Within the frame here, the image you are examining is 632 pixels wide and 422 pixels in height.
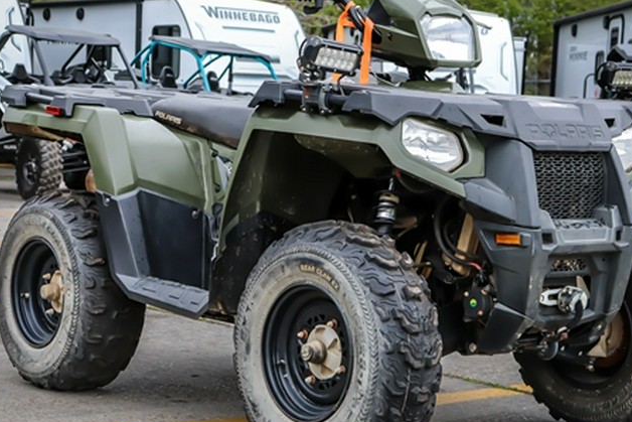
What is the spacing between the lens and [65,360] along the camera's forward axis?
549 cm

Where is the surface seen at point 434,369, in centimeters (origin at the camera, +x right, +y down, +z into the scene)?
(37, 50, 420)

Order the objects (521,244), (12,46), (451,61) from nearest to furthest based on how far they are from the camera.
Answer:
(521,244)
(451,61)
(12,46)

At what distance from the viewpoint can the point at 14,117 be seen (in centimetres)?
605

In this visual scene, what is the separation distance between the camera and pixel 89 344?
5440 millimetres

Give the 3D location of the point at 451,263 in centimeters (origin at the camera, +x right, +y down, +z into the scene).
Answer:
(47, 18, 467)

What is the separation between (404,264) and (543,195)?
0.58m

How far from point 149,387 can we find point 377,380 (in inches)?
77.8

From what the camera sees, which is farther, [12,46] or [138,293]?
[12,46]

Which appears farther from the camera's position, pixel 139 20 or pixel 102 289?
pixel 139 20

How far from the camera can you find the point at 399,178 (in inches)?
177

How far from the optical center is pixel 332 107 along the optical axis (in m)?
4.42

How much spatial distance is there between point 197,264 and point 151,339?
176 centimetres

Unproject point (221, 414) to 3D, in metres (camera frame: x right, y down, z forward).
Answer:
(-0.38, 0.82, 5.39)

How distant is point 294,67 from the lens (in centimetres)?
1871

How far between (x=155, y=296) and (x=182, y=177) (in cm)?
56

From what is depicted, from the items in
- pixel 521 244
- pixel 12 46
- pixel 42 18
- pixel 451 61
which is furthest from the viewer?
pixel 42 18

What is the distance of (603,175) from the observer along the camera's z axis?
4.65 metres

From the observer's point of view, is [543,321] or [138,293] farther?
[138,293]

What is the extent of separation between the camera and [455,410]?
5633 millimetres

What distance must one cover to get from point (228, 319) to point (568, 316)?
4.83ft

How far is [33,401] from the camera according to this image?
5.48 m

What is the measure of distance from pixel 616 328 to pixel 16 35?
50.3 feet
